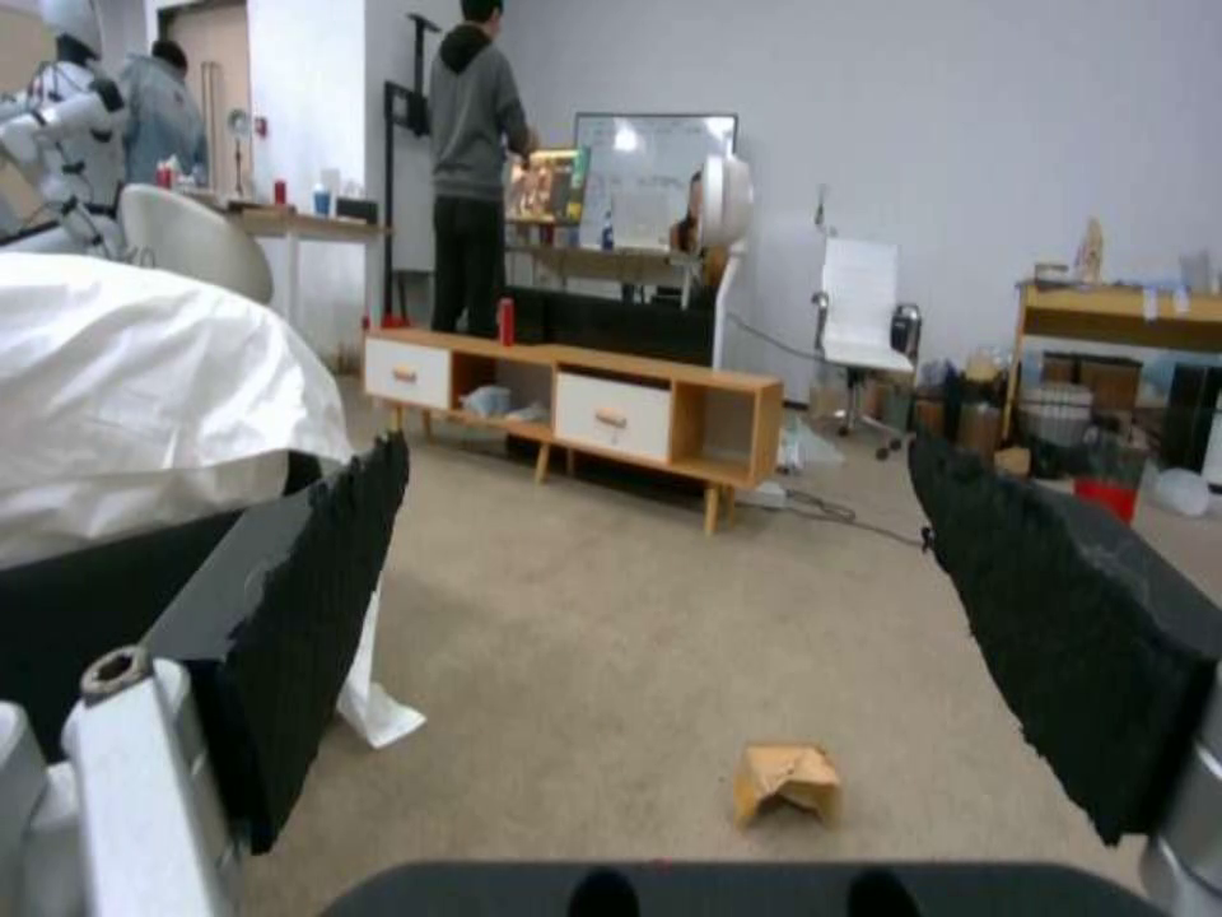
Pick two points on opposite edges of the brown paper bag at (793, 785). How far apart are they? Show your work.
Physical size ≈ 15.8 cm
Edge pixels: (732, 785), (840, 785)
Size in pixels = 840 − 732 = 108 px
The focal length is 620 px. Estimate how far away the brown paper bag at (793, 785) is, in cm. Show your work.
Distance from the camera = focal length × physical size / size in pixels = 620 × 15.8 / 108 = 90.7 cm
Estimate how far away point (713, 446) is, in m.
2.19
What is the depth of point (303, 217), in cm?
276.2
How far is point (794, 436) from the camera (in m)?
2.98
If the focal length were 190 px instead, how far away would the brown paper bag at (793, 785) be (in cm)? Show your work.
Distance from the camera = focal length × physical size / size in pixels = 190 × 15.8 / 108 = 27.8 cm
